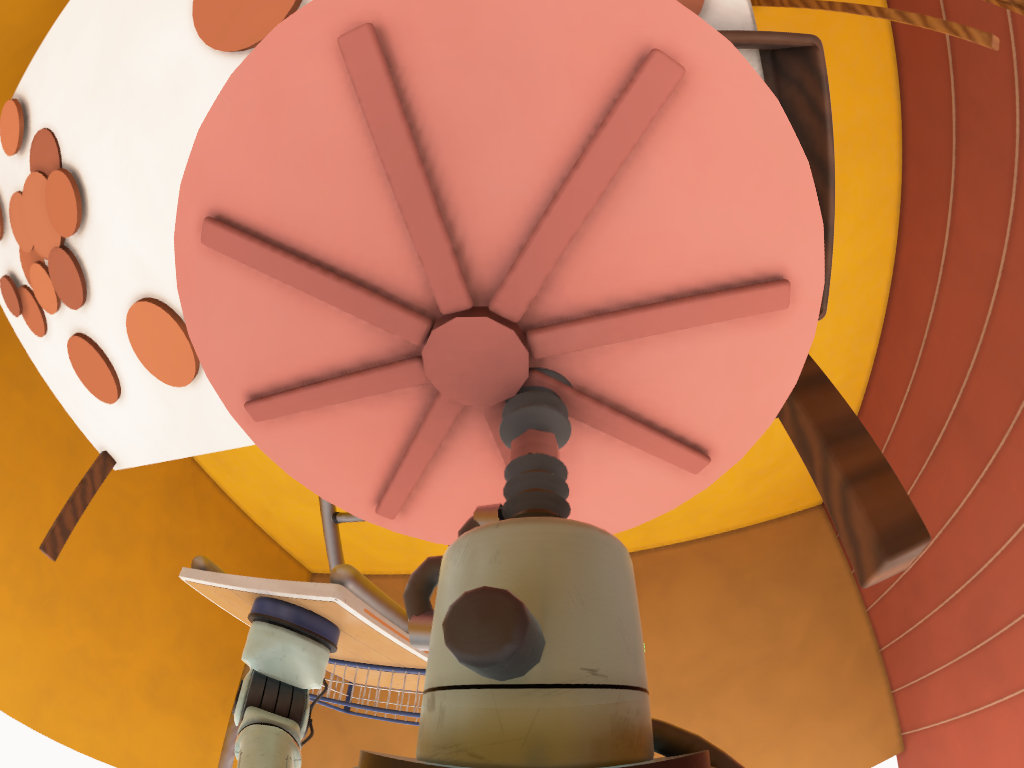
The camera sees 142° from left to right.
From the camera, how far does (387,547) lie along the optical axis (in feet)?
7.479

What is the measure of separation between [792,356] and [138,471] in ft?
8.276

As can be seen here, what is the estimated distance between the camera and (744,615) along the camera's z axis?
5.494 ft

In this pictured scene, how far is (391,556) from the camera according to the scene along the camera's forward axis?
2.351 m

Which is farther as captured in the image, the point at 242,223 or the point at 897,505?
the point at 897,505

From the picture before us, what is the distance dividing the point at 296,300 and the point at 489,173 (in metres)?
0.065

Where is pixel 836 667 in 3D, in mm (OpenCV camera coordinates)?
(1596, 1395, 1236)

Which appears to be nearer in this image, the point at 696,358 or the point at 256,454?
the point at 696,358

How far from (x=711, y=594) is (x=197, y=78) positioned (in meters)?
2.562

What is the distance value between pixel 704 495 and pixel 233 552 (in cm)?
274.8

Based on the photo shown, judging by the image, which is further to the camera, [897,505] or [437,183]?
[897,505]

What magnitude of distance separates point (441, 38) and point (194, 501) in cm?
265.7

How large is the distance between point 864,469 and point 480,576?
29.1 cm

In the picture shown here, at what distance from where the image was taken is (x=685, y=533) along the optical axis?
6.857ft

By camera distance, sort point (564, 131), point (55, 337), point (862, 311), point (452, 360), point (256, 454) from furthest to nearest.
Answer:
point (256, 454), point (862, 311), point (55, 337), point (452, 360), point (564, 131)

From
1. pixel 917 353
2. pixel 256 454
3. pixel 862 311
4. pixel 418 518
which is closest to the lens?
pixel 418 518

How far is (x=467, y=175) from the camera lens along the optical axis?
8.6 centimetres

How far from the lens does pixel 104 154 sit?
0.286 metres

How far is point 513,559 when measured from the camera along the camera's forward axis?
6.3cm

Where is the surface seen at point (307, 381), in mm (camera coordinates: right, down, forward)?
(-67, -1, 124)

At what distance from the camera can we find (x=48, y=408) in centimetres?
102.3

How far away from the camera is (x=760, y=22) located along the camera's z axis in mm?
676

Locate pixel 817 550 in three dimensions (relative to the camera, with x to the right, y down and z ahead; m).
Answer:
(1.734, 0.945, 1.763)
